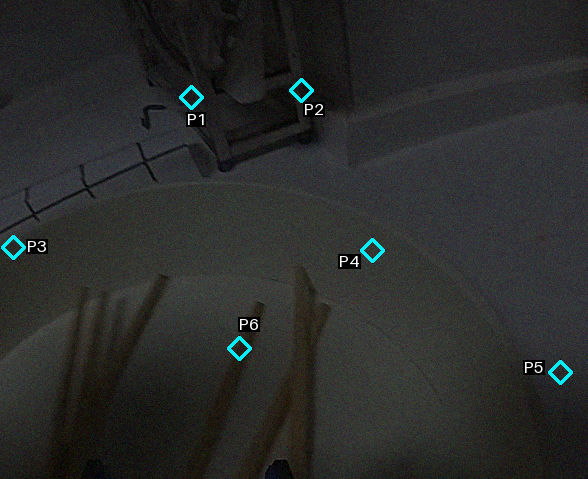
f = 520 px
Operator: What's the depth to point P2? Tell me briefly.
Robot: Point P2 has a depth from the camera of 38.7 cm.
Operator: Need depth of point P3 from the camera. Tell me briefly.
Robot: From the lens, point P3 is about 23.8 cm away.
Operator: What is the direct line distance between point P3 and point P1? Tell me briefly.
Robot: Measured in 3D, the distance from point P3 to point P1 is 23.5 cm.
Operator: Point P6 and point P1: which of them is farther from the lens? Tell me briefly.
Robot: For point P6 versus point P1, the deeper object is point P1.
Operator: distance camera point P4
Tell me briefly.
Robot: The range from the camera to point P4 is 22.7 cm.
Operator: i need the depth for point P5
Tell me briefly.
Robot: From where the picture was taken, point P5 is about 24.6 cm away.
